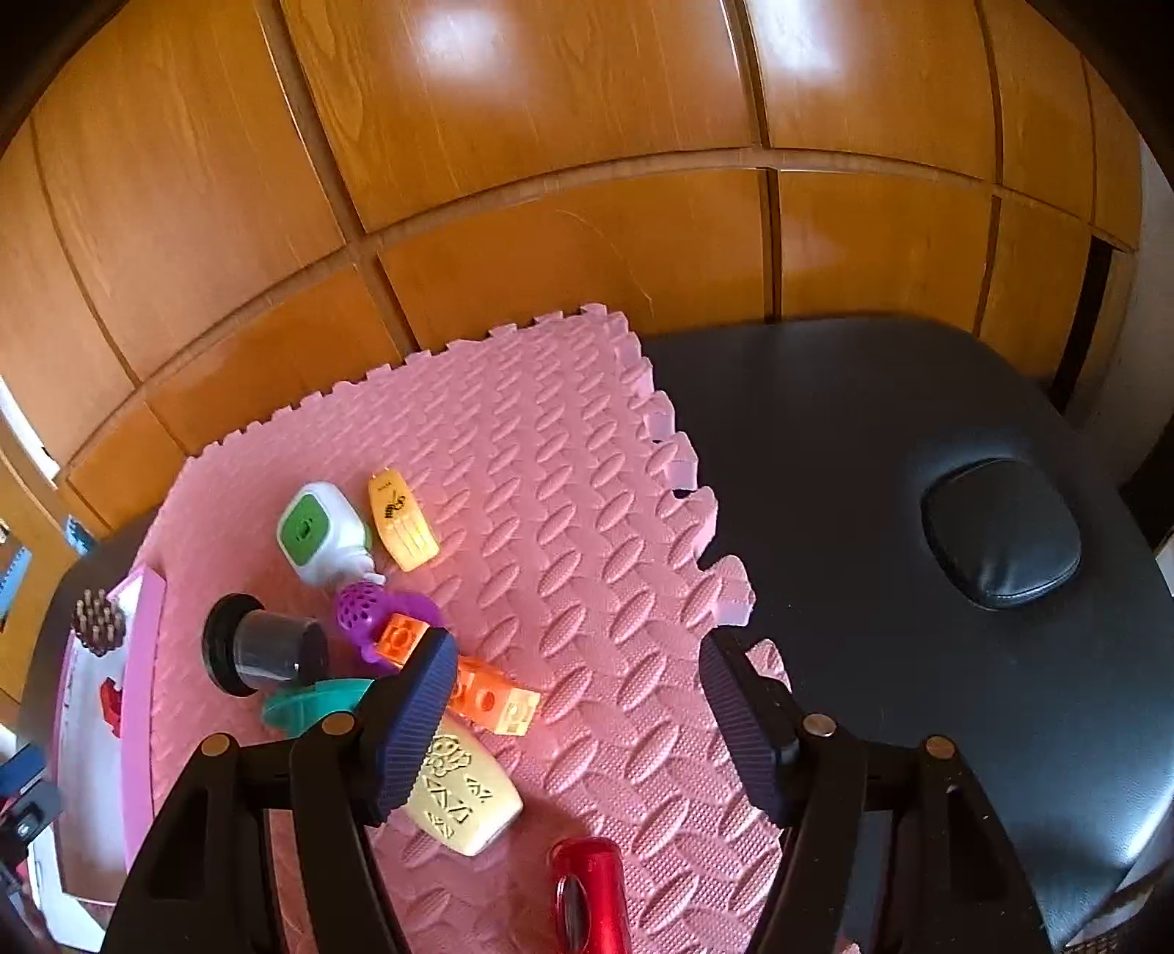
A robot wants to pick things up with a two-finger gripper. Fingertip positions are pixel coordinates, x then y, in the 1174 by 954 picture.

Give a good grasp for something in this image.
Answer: [[409, 478], [442, 572]]

